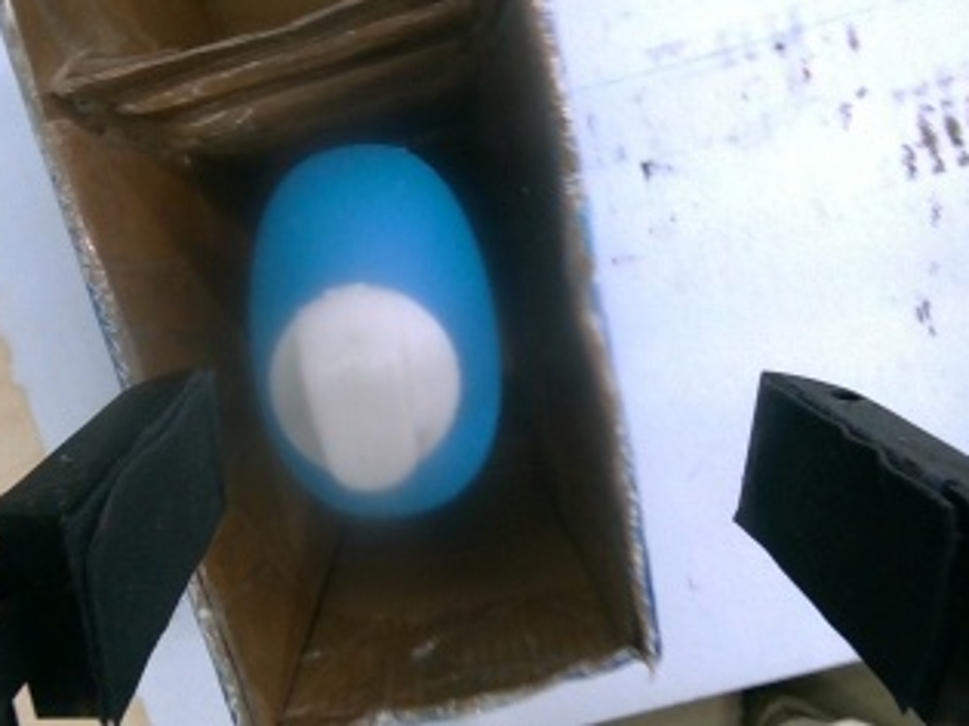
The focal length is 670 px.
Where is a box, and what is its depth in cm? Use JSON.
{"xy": [376, 619], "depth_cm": 20.1}
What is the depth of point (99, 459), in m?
0.072
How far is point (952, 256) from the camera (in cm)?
30.1
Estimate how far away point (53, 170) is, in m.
0.136
